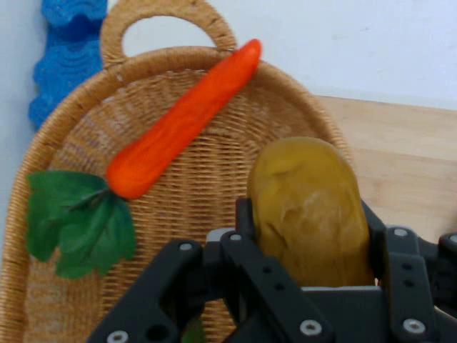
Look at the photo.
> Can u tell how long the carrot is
16.9 cm
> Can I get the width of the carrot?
3.0 cm
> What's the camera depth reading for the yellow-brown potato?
15.6 cm
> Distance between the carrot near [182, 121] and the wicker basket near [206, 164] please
6.1 cm
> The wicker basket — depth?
38.2 cm
